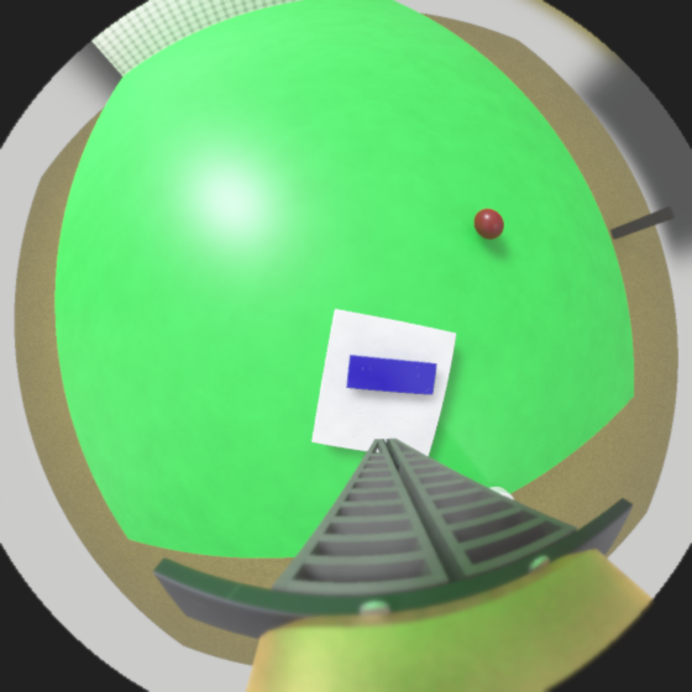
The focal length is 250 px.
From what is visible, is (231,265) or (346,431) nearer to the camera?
(346,431)

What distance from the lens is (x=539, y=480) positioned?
111.8 centimetres

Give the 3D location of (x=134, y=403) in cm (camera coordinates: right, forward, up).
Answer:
(-31.8, 26.8, -8.6)

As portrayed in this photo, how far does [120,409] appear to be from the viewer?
10.57 inches

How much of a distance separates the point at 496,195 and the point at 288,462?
1.487 feet

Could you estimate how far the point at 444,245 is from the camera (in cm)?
26.3

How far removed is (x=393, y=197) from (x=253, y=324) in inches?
8.92

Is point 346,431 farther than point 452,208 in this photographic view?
No

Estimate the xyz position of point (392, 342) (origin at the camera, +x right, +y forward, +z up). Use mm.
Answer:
(45, 237, 3)

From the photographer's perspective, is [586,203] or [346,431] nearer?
[346,431]

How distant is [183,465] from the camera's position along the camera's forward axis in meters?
0.270

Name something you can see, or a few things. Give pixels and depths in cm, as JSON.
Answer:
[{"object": "block", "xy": [391, 375], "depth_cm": 22.3}, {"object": "box", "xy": [376, 409], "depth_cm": 23.9}, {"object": "ball", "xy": [488, 224], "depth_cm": 22.8}]

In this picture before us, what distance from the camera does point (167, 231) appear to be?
0.262m

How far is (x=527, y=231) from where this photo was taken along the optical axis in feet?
0.860

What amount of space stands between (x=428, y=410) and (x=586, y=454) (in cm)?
210.6

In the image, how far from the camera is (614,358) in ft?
0.874

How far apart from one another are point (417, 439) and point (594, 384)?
0.357 metres

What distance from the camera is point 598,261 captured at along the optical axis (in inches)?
10.32
